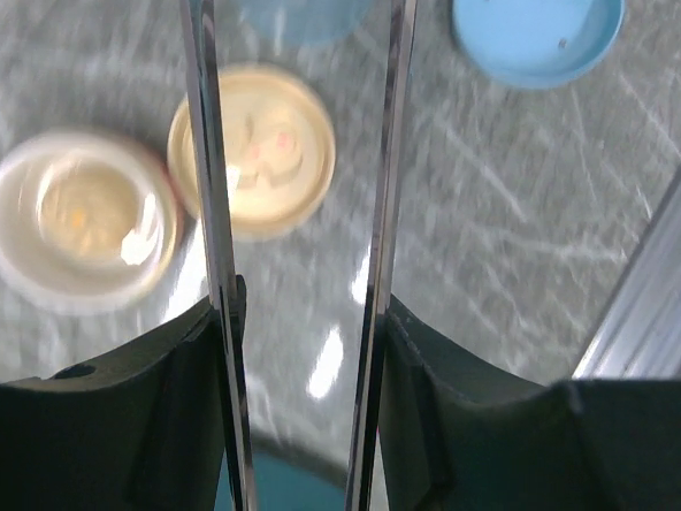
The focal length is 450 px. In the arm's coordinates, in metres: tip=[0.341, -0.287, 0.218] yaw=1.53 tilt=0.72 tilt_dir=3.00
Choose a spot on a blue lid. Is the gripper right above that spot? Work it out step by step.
Blue lid: pixel (536, 21)
Spot straight below the gripper: (295, 218)
Offset right in the image: about 0.173 m
Offset up in the image: about 0.143 m
Image right, in the arm's axes = (cos(yaw), sin(yaw)) = (cos(1.53), sin(1.53)) = (0.041, 0.999)
Image up, in the arm's axes = (-sin(yaw), cos(yaw)) = (-0.999, 0.041)
Move = offset right * image right + offset up * image up = 0.173 * (0.041, 0.999) + 0.143 * (-0.999, 0.041) = (-0.136, 0.179) m
New position = tip + move = (0.341, -0.287) + (-0.136, 0.179) = (0.205, -0.108) m
Length of the move = sqrt((-0.136)^2 + 0.179^2) = 0.225 m
Lined up (within 0.02 m)? 0.225 >= 0.02, so no
